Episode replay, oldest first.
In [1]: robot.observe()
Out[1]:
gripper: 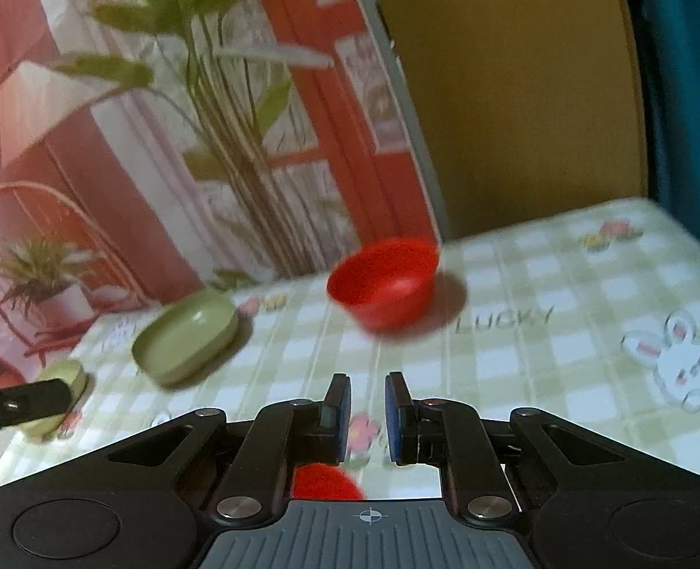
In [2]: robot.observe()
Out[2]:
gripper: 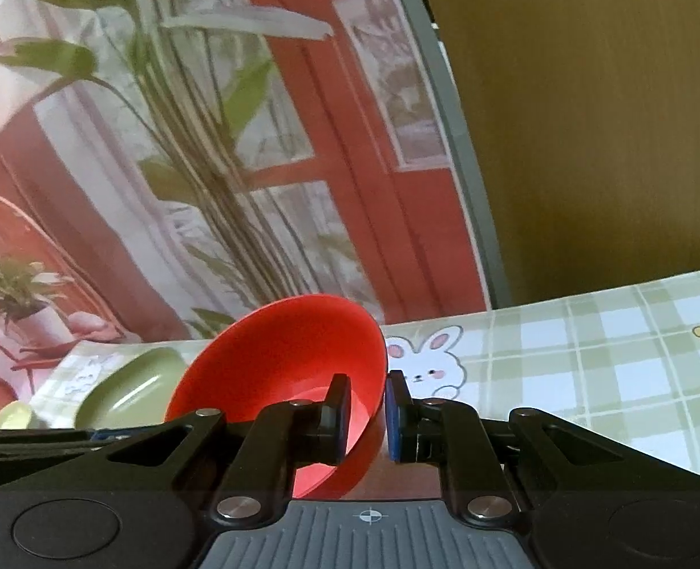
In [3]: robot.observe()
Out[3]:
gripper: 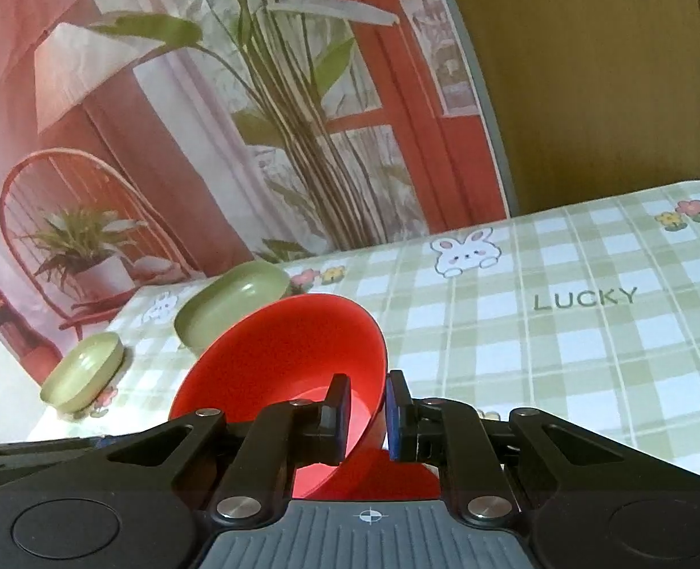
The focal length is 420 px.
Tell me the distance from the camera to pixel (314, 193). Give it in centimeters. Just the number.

57.2

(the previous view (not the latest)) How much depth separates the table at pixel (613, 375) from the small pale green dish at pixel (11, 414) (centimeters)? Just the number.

20.4

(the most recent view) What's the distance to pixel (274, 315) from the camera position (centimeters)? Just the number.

20.4

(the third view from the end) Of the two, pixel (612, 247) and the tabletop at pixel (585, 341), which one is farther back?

pixel (612, 247)

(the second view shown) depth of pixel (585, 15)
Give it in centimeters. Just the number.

24.0

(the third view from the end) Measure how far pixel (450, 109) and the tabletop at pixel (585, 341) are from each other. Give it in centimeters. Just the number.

32.5

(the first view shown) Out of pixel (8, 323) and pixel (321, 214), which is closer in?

pixel (321, 214)

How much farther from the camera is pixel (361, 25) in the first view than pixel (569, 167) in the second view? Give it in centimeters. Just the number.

10.2

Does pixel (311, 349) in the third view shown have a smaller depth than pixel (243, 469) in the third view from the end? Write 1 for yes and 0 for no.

0

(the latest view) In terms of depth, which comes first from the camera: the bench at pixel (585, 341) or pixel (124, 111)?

bench at pixel (585, 341)

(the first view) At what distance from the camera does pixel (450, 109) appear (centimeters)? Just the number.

48.7

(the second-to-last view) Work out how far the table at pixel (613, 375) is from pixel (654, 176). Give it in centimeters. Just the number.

18.1

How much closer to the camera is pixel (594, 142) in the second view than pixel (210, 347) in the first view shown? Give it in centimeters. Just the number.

17.0

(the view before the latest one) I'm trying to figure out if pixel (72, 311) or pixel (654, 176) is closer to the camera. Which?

pixel (654, 176)

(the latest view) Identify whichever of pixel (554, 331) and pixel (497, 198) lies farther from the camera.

pixel (497, 198)

